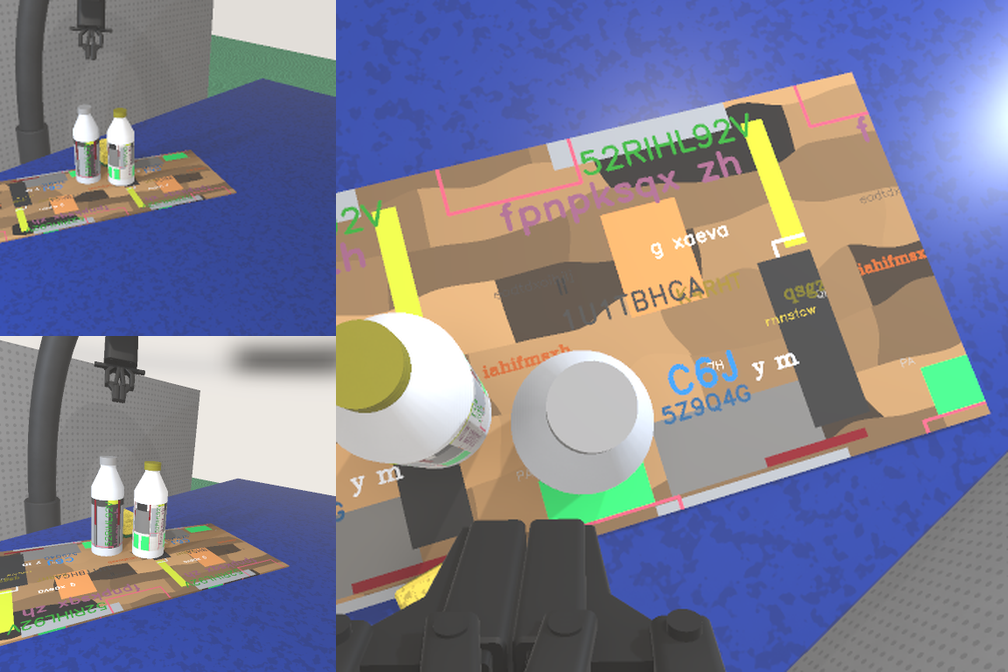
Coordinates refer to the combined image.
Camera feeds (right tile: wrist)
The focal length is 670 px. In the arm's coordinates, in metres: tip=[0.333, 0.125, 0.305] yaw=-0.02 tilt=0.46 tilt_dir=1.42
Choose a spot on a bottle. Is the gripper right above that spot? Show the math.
Bottle: pixel (582, 421)
Spot straight below the gripper: (539, 503)
Offset right in the picture ≈ 0.014 m
Offset up in the picture ≈ 0.030 m
Picture right, in the arm's axes = (cos(yaw), sin(yaw)) = (cos(-0.02), sin(-0.02)) = (1.000, -0.020)
Picture up, in the arm's axes = (-sin(yaw), cos(yaw)) = (0.020, 1.000)
Move = offset right · picture right + offset up · picture up = 0.014 · (1.000, -0.020) + 0.030 · (0.020, 1.000) = (0.015, 0.030) m
New position = tip + move = (0.333, 0.125) + (0.015, 0.030) = (0.348, 0.155) m
Distance to move = √(0.015² + 0.030²) = 0.034 m
Lined up (within 0.02 m)? 0.034 ≥ 0.02, so no
